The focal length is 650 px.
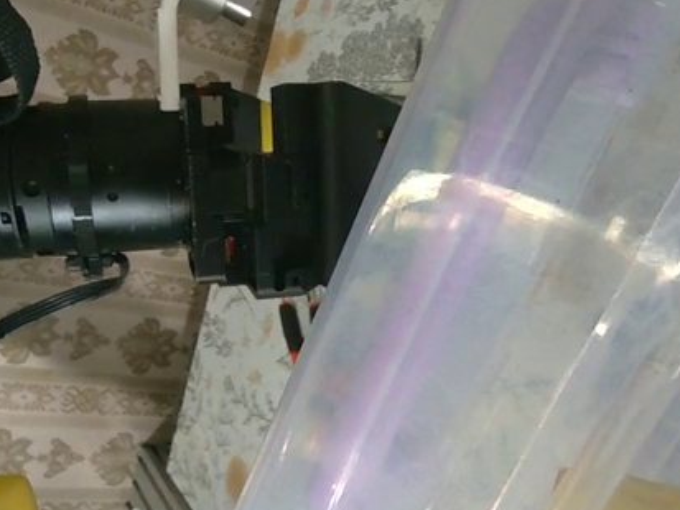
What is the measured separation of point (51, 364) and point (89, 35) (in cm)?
34.3

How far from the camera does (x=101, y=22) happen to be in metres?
0.617

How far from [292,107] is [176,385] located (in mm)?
630

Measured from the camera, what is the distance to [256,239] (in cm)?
18.9

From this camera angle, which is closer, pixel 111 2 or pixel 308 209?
pixel 308 209

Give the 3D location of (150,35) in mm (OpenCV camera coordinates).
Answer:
(-195, -226, 646)

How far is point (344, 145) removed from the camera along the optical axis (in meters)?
0.182

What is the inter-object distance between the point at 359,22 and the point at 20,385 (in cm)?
49.8

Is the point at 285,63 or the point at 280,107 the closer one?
the point at 280,107

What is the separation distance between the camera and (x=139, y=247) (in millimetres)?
222

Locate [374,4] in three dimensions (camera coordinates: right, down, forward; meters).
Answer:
(0.026, -0.194, 0.499)

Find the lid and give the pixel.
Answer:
(498, 275)

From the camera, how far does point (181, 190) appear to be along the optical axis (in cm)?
21.2

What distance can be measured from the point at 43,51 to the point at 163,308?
29.8 centimetres

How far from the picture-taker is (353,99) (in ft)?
0.594

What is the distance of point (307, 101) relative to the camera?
18.3 cm

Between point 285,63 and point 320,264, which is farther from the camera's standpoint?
point 285,63

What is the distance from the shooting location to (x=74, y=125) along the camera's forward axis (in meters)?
0.208
